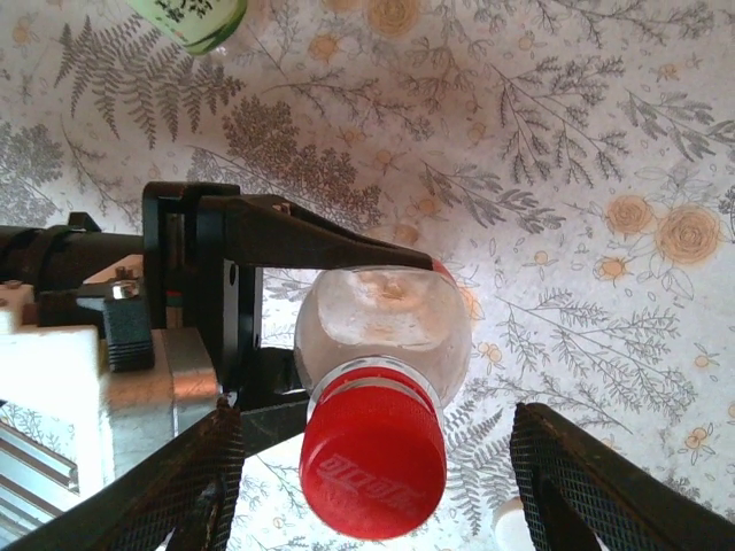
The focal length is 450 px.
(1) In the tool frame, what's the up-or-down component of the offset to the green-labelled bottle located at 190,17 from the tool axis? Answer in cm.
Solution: up: 9.2
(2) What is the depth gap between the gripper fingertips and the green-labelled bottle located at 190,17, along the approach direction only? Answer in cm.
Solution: 23.6
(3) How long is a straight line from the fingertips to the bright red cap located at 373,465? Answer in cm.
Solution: 0.8
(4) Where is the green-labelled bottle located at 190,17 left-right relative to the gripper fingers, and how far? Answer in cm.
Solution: left: 11.0
